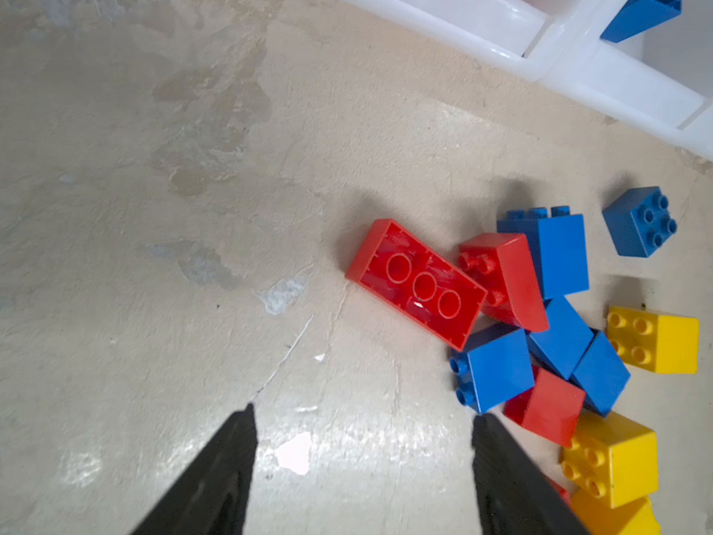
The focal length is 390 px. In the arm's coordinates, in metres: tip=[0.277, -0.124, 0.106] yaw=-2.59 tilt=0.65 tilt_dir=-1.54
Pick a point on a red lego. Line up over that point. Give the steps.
Red lego: at (398, 268)
Spot straight below the gripper: (293, 350)
Gap right in the image ≈ 0.045 m
Gap up in the image ≈ 0.036 m
Image right, in the arm's axes = (cos(yaw), sin(yaw)) = (cos(-2.59), sin(-2.59)) = (-0.852, -0.524)
Image up, in the arm's axes = (-sin(yaw), cos(yaw)) = (0.524, -0.852)
Move = gap right × image right + gap up × image up = 0.045 × (-0.852, -0.524) + 0.036 × (0.524, -0.852) = (-0.019, -0.054) m
New position = tip + move = (0.277, -0.124) + (-0.019, -0.054) = (0.258, -0.178) m
Distance to move = √((-0.019)² + (-0.054)²) = 0.057 m
Lined up before moving (within 0.02 m)? 0.057 ≥ 0.02, so no
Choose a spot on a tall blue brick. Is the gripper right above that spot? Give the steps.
Tall blue brick: at (551, 228)
Spot straight below the gripper: (293, 350)
Gap right in the image ≈ 0.126 m
Gap up in the image ≈ 0.054 m
Image right, in the arm's axes = (cos(yaw), sin(yaw)) = (cos(-2.59), sin(-2.59)) = (-0.852, -0.524)
Image up, in the arm's axes = (-sin(yaw), cos(yaw)) = (0.524, -0.852)
Move = gap right × image right + gap up × image up = 0.126 × (-0.852, -0.524) + 0.054 × (0.524, -0.852) = (-0.079, -0.112) m
New position = tip + move = (0.277, -0.124) + (-0.079, -0.112) = (0.198, -0.236) m
Distance to move = √((-0.079)² + (-0.112)²) = 0.137 m
Lined up (within 0.02 m)? 0.137 ≥ 0.02, so no
